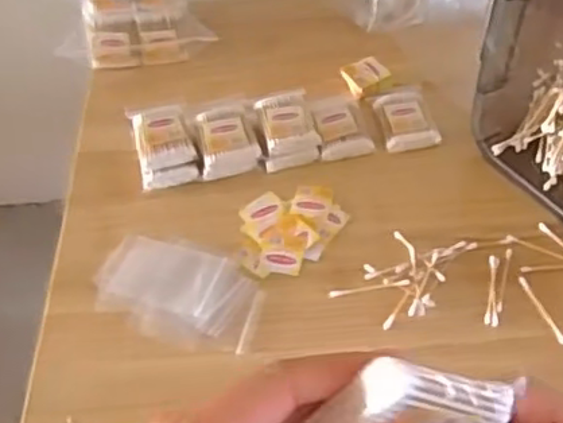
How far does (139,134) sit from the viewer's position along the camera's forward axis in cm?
82.8

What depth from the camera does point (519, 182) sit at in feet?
2.552

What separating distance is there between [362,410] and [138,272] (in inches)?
19.00

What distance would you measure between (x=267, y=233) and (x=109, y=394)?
20.7 cm

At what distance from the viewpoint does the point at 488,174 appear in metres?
0.785

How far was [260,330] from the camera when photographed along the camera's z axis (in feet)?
2.287

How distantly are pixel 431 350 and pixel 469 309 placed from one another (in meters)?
0.052

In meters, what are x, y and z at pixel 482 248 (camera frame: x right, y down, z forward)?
(0.188, 0.034, 0.730)

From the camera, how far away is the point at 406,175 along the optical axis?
798mm

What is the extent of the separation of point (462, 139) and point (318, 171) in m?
0.156

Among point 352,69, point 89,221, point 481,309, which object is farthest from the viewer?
point 352,69

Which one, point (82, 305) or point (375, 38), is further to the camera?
point (375, 38)

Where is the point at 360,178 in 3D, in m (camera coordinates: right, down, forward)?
(0.081, -0.034, 0.801)

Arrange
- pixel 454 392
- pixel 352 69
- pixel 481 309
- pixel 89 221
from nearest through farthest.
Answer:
1. pixel 454 392
2. pixel 481 309
3. pixel 89 221
4. pixel 352 69

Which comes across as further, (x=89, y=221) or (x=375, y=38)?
(x=375, y=38)

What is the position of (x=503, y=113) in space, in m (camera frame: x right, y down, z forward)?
(0.239, -0.105, 0.835)

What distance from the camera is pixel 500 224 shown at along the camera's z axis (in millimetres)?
747

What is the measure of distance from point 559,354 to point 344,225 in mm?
227

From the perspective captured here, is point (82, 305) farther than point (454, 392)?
Yes

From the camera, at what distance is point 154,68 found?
943 mm

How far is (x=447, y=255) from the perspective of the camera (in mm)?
727

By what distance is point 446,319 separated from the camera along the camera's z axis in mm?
693

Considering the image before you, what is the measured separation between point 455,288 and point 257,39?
16.62 inches
